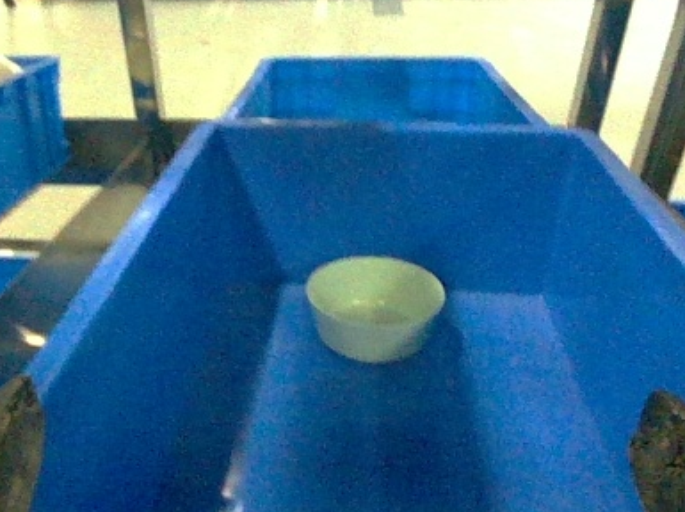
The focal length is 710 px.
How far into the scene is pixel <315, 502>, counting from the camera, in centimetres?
48.8 centimetres
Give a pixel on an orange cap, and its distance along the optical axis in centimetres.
Not visible
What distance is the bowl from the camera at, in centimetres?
67.7 centimetres
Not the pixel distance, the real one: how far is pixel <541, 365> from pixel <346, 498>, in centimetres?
22.7 centimetres
